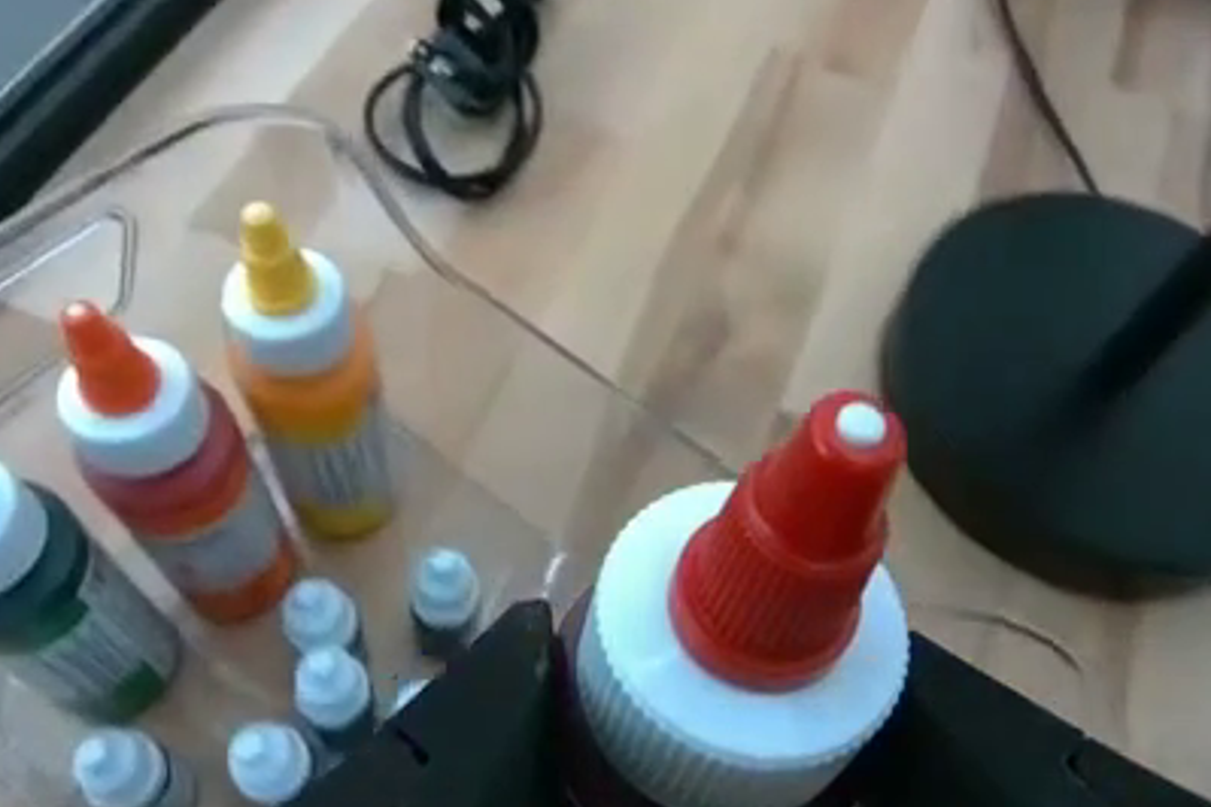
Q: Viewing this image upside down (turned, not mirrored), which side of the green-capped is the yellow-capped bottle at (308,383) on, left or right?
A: left
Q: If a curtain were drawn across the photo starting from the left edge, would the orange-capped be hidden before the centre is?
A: yes
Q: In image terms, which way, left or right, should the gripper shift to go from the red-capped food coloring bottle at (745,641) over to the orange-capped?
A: left
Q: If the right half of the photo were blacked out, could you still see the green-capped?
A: yes
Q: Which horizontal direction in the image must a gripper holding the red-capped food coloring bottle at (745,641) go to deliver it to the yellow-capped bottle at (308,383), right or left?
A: left
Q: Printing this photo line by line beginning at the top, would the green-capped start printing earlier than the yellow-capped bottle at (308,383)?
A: no
